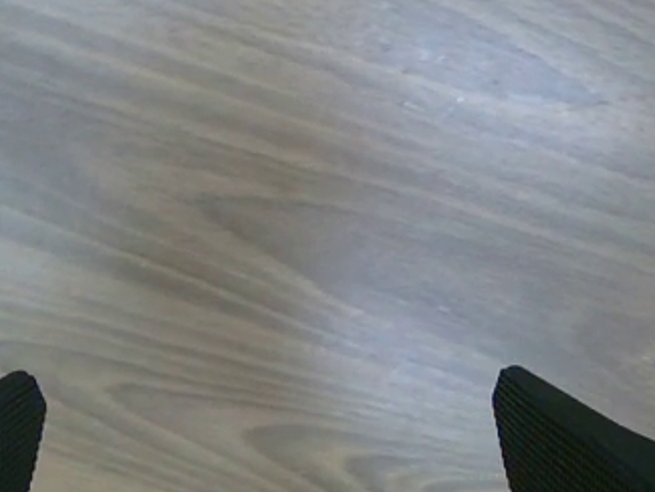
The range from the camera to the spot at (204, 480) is 25 cm.
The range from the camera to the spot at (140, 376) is 24 cm.
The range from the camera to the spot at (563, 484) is 11 cm.
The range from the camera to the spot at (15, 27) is 21 cm.
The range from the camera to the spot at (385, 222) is 24 cm.
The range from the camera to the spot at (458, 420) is 26 cm.
